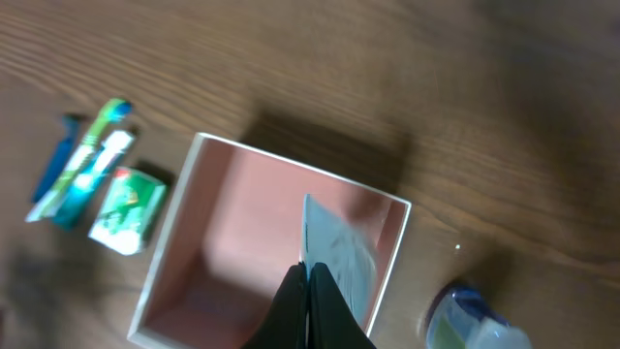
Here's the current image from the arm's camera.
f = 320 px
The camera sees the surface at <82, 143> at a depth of 38.3 centimetres.
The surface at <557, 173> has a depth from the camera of 32.4 centimetres.
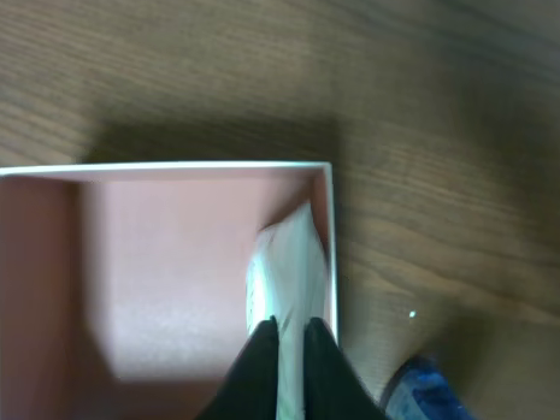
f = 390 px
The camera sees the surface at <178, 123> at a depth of 30.3 centimetres.
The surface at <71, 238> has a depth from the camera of 29.9 centimetres.
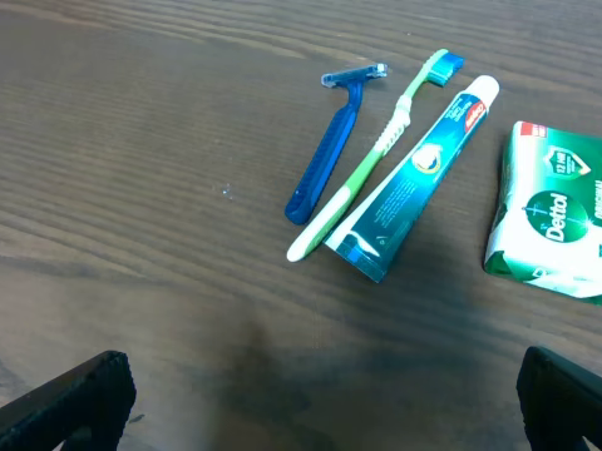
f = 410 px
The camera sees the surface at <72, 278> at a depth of 21.0 centimetres.
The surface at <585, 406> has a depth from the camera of 7.0 centimetres.
